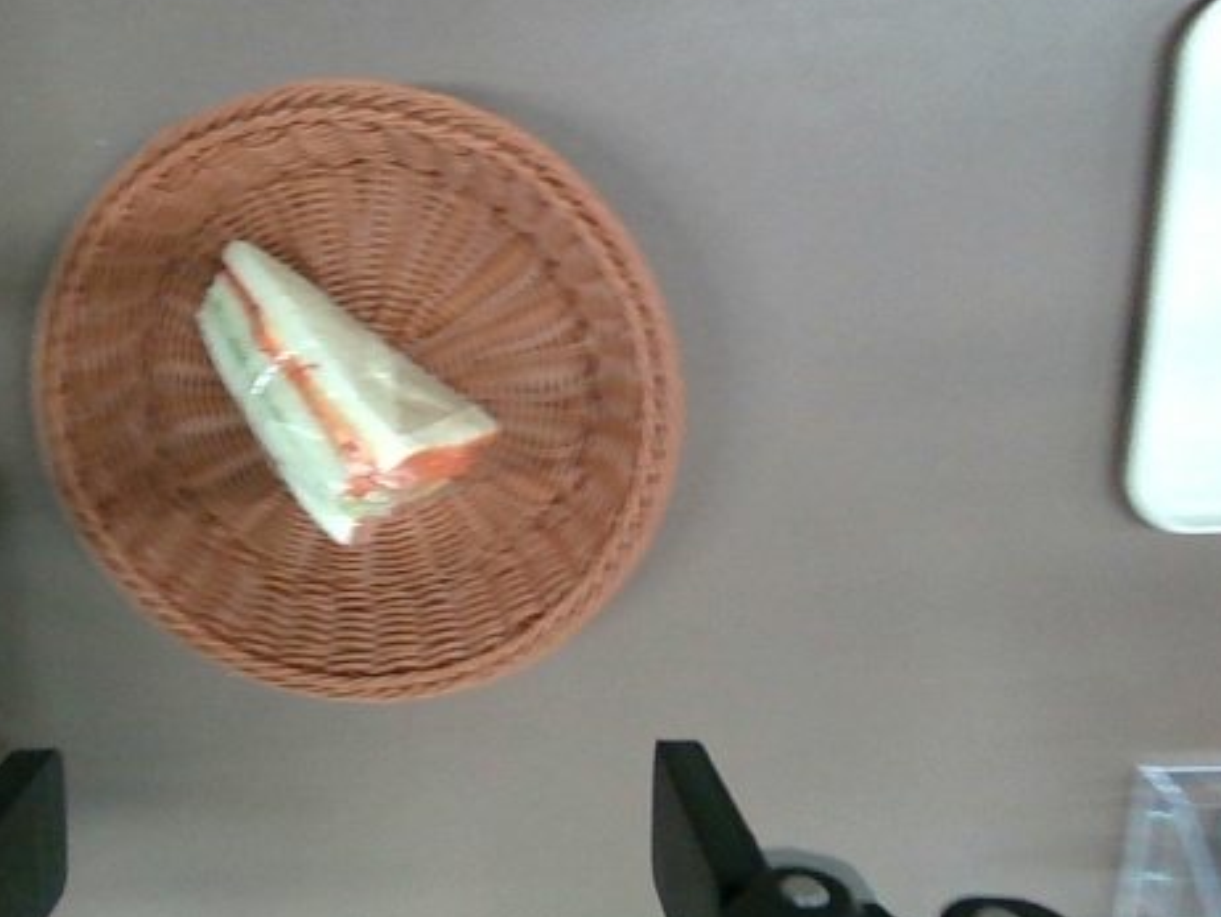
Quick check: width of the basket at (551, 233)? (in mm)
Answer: 294 mm.
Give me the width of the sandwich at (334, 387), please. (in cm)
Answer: 7.1 cm.
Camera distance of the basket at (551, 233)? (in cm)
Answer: 46.9 cm.
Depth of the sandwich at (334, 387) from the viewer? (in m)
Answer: 0.412 m.
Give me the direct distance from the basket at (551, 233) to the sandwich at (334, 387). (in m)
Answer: 0.126 m.
